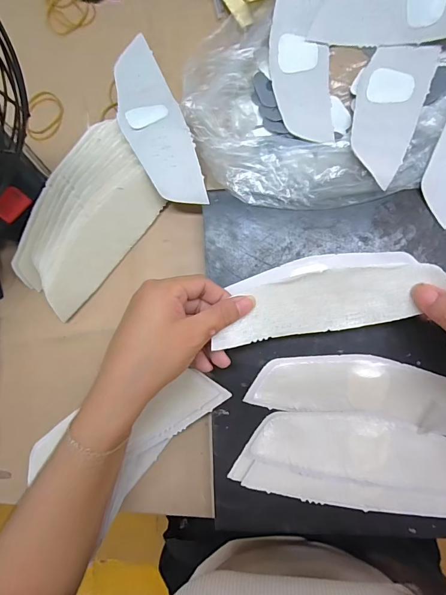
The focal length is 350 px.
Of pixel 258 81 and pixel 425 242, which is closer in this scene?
pixel 425 242

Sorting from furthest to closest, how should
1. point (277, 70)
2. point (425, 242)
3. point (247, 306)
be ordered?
point (277, 70), point (425, 242), point (247, 306)

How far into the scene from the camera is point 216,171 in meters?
0.327

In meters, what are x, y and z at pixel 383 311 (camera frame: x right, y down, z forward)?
(0.122, 0.011, 0.269)

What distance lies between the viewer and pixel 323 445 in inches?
11.66

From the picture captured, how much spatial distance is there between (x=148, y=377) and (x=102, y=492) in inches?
4.23

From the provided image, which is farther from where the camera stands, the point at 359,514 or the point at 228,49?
the point at 228,49

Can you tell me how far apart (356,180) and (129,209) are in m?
0.204

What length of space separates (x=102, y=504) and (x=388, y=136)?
38.0 centimetres

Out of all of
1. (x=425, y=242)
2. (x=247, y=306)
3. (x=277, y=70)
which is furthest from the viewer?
(x=277, y=70)

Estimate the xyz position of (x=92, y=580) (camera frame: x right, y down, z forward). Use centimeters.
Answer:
(-39.6, 85.8, 107.6)

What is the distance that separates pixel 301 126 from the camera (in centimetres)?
32.8

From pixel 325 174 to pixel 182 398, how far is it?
23.2 centimetres

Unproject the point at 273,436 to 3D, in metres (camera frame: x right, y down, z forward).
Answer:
(0.043, 0.119, 0.304)

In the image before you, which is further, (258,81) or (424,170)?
(258,81)

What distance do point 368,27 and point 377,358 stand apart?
11.97 inches

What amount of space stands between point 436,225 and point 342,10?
8.54 inches

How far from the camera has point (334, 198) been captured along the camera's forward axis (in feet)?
1.019

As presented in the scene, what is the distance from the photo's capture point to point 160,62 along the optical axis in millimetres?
359

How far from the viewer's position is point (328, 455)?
0.970 feet

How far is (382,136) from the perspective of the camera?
11.91 inches

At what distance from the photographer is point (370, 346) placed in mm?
307

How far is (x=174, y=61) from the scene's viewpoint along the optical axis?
1.172 feet
